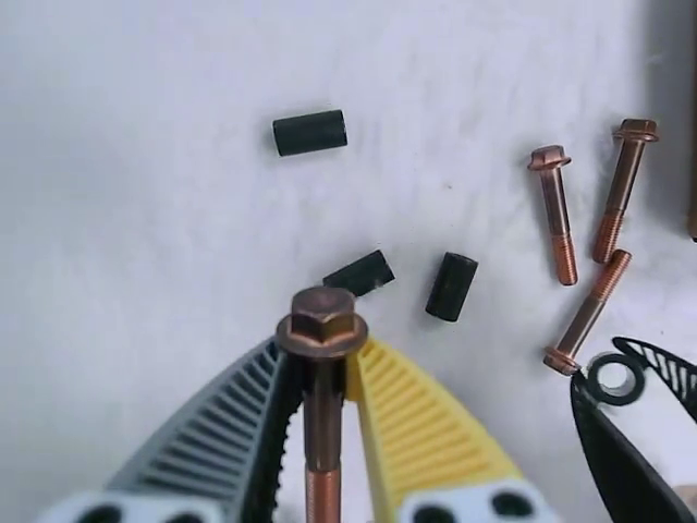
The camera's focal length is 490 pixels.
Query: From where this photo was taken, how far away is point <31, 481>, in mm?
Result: Somewhere near 290 millimeters.
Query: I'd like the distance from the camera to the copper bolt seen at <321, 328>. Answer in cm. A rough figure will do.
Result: 11 centimeters.
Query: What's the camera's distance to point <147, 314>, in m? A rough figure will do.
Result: The camera is 0.28 meters from point <147, 314>.
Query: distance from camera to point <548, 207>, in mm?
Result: 258 millimeters, roughly.
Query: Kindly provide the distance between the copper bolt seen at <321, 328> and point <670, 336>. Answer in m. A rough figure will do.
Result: Looks like 0.25 meters.
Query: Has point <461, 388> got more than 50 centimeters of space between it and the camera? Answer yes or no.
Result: no
